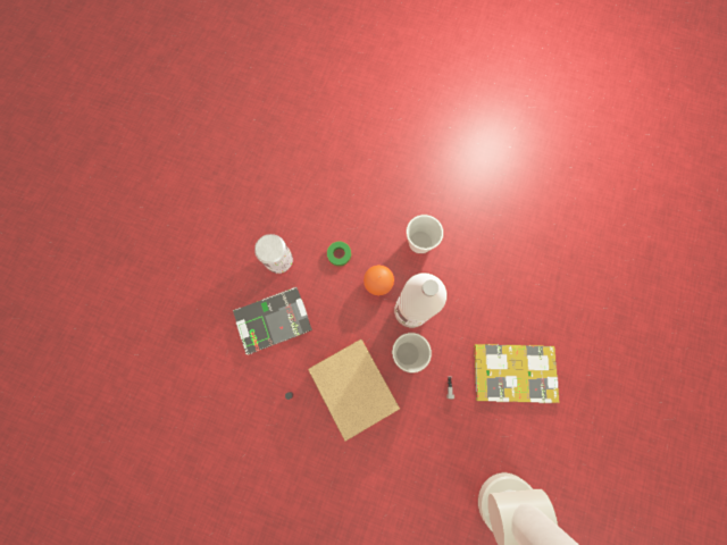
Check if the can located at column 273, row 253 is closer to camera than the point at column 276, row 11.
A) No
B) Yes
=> B)
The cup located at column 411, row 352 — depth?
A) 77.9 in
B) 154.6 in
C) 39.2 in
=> C)
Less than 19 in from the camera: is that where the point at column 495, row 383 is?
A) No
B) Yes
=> A)
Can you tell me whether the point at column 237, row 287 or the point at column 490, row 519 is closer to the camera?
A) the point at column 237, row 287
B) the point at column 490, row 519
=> B)
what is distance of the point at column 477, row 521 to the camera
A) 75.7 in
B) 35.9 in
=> B)
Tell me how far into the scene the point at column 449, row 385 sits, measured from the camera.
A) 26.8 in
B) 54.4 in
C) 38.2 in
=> C)
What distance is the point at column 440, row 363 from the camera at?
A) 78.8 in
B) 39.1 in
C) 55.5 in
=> B)
